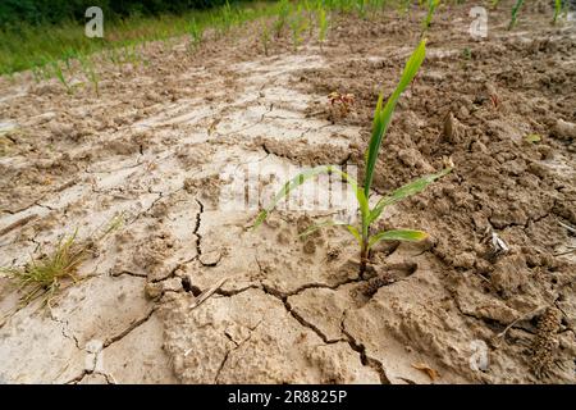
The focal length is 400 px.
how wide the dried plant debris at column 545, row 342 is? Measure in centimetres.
2.2cm.

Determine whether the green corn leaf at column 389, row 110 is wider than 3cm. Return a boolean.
False

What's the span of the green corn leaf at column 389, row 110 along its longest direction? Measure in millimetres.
145mm.

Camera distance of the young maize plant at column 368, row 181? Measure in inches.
15.3in.

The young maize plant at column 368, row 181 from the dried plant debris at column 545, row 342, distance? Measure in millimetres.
208mm.

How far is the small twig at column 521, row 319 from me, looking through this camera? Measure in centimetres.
36.9cm.

